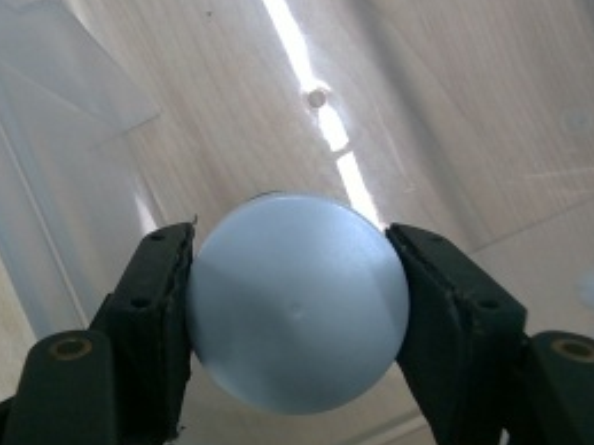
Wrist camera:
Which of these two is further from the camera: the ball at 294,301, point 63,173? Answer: Looks like point 63,173.
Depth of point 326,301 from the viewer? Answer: Depth: 83 millimetres.
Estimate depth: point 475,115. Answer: Looks like 183 millimetres.
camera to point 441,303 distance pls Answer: It's roughly 79 millimetres from the lens.
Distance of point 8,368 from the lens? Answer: 172 millimetres.
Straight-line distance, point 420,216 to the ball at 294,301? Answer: Looks like 110 millimetres.
